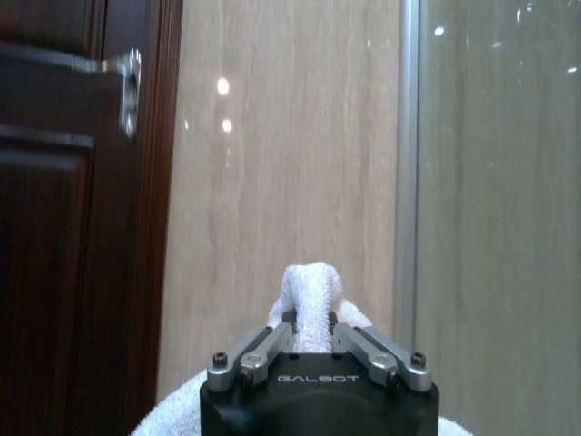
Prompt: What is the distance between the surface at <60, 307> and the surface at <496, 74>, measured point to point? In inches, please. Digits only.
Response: 44.1

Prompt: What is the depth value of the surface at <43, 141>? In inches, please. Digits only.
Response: 26.4

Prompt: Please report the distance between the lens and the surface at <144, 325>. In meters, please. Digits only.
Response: 0.577

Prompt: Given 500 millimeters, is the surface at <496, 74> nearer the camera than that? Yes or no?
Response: no

